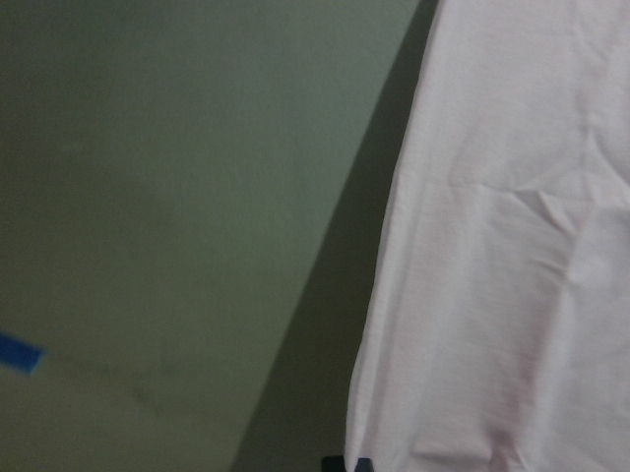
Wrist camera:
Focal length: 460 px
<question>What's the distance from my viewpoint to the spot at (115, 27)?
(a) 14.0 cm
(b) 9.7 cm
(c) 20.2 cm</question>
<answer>(c) 20.2 cm</answer>
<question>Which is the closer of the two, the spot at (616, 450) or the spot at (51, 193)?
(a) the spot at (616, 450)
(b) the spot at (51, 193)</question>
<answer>(b) the spot at (51, 193)</answer>
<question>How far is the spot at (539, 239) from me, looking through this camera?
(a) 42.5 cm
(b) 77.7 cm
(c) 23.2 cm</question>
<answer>(c) 23.2 cm</answer>
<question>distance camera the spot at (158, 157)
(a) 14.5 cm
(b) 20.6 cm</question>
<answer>(b) 20.6 cm</answer>
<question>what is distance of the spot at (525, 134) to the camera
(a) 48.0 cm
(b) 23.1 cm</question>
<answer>(b) 23.1 cm</answer>
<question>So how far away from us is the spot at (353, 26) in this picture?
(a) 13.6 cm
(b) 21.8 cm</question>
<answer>(b) 21.8 cm</answer>
